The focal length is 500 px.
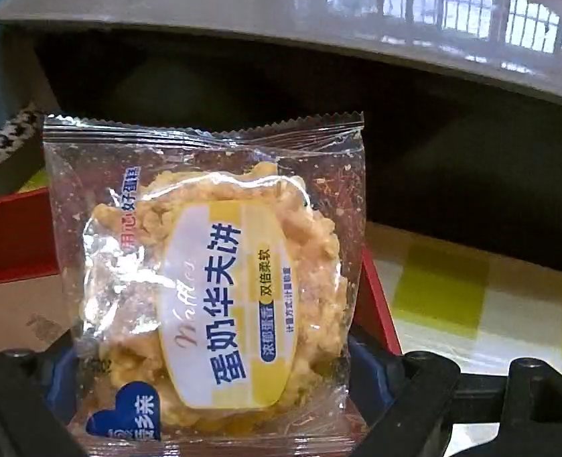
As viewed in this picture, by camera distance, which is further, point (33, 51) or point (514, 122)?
point (33, 51)

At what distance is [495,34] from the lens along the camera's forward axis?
0.236 meters

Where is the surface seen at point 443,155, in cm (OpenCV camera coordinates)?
(9.0, -3.9, 26.2)

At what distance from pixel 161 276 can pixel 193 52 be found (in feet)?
0.593

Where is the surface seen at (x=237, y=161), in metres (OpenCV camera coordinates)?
(-0.012, -0.019, 0.142)

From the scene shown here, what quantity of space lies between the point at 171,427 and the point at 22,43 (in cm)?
34.1

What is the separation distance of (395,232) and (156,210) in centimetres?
22.4

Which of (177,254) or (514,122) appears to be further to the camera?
(514,122)

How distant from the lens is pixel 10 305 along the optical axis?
30.8 centimetres

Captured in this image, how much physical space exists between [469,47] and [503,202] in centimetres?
9.2

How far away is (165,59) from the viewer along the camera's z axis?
0.278 metres

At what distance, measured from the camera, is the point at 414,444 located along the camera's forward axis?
0.219 feet

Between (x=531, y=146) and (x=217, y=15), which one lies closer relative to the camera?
(x=531, y=146)

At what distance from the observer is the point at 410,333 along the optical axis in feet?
0.938

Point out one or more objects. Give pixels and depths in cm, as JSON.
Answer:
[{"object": "red box", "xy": [11, 242], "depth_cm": 29.4}, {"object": "yellow checked cloth", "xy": [547, 316], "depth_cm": 27.7}]

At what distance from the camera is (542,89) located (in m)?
0.204

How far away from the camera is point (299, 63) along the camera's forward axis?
249 mm

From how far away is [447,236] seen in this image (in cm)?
31.2
